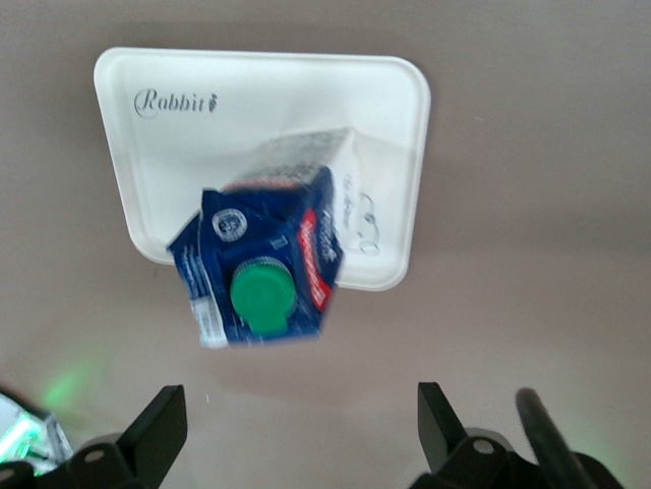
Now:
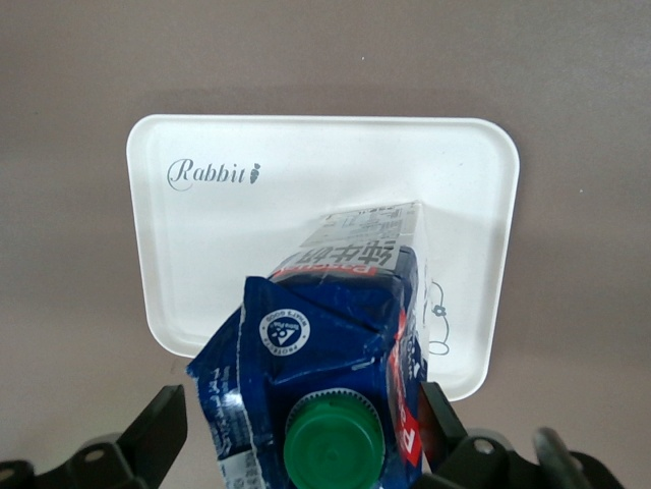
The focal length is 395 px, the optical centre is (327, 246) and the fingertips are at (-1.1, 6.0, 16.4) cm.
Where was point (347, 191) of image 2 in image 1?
[292, 119]
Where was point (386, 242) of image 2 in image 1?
[309, 162]
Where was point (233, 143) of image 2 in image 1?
[191, 75]
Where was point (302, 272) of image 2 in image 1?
[244, 186]
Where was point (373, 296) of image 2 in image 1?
[287, 200]
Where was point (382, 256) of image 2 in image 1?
[303, 172]
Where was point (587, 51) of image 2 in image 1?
out of view
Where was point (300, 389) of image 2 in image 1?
[240, 258]
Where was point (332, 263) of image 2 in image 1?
[266, 178]
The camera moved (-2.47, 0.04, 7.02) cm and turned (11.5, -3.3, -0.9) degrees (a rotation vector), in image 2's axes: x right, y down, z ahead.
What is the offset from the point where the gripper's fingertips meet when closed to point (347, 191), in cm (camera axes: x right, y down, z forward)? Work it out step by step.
Same point in image 1: (292, 119)
Lens distortion: small
Without the rotation = (292, 119) rotated by (-11.5, 3.3, 0.9) degrees = (317, 202)
Parallax in x = 317 - 347 = -30 px
Pixels from centre = 317 - 327 = -10 px
Depth = (focal length * move right - pixels from centre * move ahead) / parallax = (395 * (-2.47) - (-10) * 7.02) / (-30) = (-975.65 - (-70.2)) / (-30) = -905.45 / (-30) = 30.2 cm
Right of the camera = (x - centre x) * depth / focal length = (347 - 327) * 30.2 / 395 = 1.5 cm
Down from the camera = (y - centre y) * depth / focal length = (191 - 246) * 30.2 / 395 = -4.2 cm
Offset = (right, down, depth) - fingertips = (1.5, -4.2, 30.2) - (-1.1, 6.0, 16.4) = (2.6, -10.2, 13.8) cm
Between the fingers? no
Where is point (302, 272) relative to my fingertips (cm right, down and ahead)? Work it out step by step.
Same point in image 1: (244, 186)
Lens distortion: small
Without the rotation = (244, 186) rotated by (-11.5, 3.3, 0.9) degrees = (269, 265)
Parallax in x = 269 - 302 = -33 px
Pixels from centre = 269 - 327 = -58 px
Depth = (focal length * move right - pixels from centre * move ahead) / parallax = (395 * (-2.47) - (-58) * 7.02) / (-33) = (-975.65 - (-407.16)) / (-33) = -568.49 / (-33) = 17.2 cm
Right of the camera = (x - centre x) * depth / focal length = (302 - 327) * 17.2 / 395 = -1.1 cm
Down from the camera = (y - centre y) * depth / focal length = (272 - 246) * 17.2 / 395 = 1.1 cm
Offset = (right, down, depth) - fingertips = (-1.1, 1.1, 17.2) - (-1.1, 6.0, 16.4) = (0.0, -4.9, 0.8) cm
Between the fingers? no
